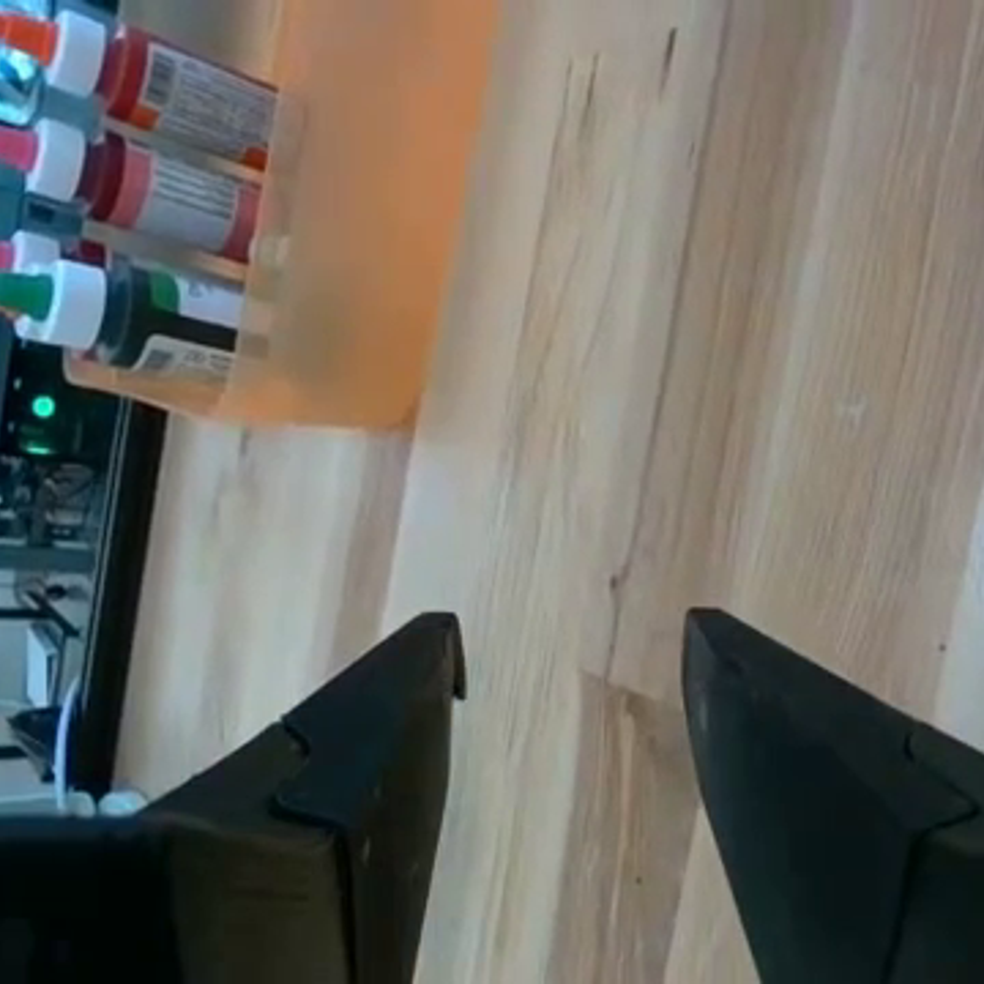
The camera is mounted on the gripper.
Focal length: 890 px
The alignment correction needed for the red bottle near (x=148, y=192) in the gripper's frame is 144 millimetres to the left and 51 millimetres up.
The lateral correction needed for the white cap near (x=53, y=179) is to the left.
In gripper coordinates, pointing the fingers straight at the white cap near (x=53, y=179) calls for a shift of 172 millimetres to the left and 56 millimetres up.
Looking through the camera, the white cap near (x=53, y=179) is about 323 millimetres away.
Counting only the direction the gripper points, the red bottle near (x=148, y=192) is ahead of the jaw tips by 263 millimetres.
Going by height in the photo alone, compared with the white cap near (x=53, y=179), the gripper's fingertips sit lower.
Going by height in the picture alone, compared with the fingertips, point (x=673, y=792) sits lower.
